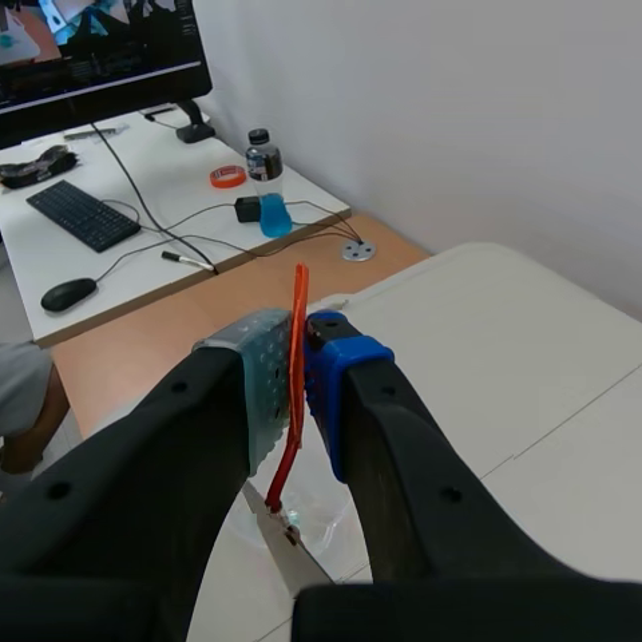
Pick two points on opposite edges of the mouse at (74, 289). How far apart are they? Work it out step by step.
Physical span ≈ 10.4 cm
Endpoints: (43, 308), (91, 279)
Apparent span = √((91 − 43)² + (308 − 279)²) = 56 px
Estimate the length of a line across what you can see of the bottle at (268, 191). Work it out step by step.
Physical span ≈ 23.2 cm
Endpoints: (259, 128), (275, 237)
Apparent span = √((275 − 259)² + (237 − 128)²) = 110 px
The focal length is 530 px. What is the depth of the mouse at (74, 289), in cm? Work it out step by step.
Depth = focal length × physical span ÷ apparent span = 530 × 10.4 ÷ 56 = 98.4 cm
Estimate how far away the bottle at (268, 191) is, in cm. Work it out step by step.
Depth = focal length × physical span ÷ apparent span = 530 × 23.2 ÷ 110 = 111.8 cm
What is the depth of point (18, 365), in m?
1.183
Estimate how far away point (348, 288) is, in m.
0.997
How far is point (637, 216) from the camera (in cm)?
63.8
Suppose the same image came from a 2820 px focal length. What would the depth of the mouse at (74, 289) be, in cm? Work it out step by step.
Depth = focal length × physical span ÷ apparent span = 2820 × 10.4 ÷ 56 = 523.7 cm
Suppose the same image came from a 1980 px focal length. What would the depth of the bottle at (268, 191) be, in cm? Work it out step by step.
Depth = focal length × physical span ÷ apparent span = 1980 × 23.2 ÷ 110 = 417.6 cm
